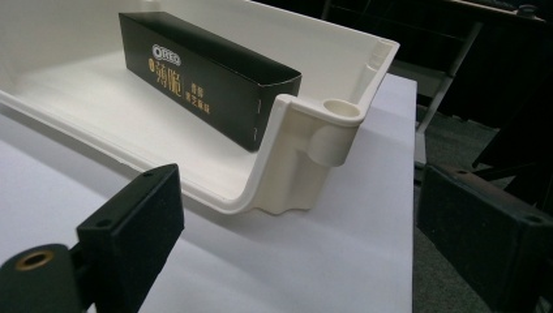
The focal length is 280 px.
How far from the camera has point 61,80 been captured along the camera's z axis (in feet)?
0.845

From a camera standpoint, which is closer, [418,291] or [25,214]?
[25,214]

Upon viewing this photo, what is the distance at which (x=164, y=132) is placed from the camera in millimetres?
224

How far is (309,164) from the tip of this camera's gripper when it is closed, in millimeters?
32

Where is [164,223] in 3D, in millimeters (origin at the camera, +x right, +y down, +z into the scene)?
(-31, 19, 80)

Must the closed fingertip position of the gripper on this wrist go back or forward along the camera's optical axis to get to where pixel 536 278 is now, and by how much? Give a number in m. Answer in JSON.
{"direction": "back", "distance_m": 0.050}

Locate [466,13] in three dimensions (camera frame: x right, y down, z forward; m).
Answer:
(0.714, -0.535, 1.055)

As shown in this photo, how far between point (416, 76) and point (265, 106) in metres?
1.803

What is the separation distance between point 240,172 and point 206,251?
6.5 cm

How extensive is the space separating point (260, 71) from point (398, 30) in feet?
5.967

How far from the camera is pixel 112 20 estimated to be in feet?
1.006

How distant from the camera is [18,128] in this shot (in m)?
0.198

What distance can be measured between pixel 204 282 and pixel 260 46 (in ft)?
0.823

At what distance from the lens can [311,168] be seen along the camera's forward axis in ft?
0.481

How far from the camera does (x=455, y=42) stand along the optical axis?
1.596m

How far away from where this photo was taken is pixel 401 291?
0.149m

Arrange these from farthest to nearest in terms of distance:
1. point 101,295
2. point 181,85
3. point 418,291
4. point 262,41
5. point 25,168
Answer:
point 418,291
point 262,41
point 181,85
point 25,168
point 101,295

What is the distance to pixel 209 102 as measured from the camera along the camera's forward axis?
226mm

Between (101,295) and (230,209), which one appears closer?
(101,295)

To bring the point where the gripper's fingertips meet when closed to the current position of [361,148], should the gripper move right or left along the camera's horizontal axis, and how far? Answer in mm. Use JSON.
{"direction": "right", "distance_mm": 70}

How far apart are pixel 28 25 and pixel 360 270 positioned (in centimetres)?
32.3

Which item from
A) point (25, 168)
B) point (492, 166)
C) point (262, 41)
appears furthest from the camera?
point (492, 166)

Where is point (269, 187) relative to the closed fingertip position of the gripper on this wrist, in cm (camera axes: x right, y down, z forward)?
(-1.2, 1.1, 4.5)

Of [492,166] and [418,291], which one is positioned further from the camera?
[492,166]

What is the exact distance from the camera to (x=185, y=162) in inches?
7.84

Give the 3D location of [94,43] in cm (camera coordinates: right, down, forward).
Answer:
(-19.1, -11.9, 29.7)

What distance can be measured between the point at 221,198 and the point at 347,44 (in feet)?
0.678
